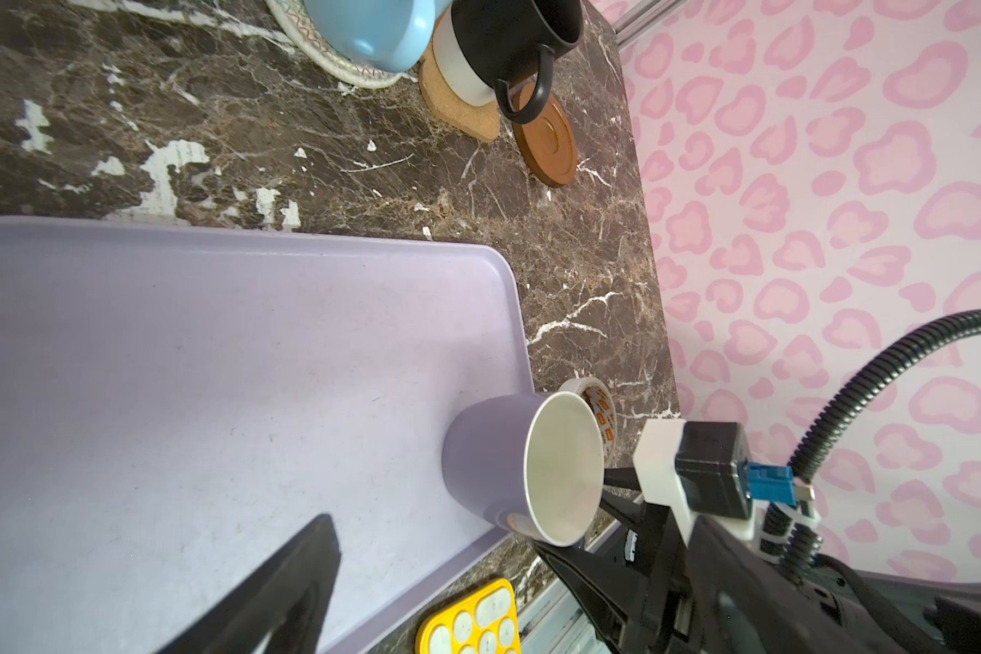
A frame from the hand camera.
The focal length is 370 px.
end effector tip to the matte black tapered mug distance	312 millimetres
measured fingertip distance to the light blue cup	270 millimetres
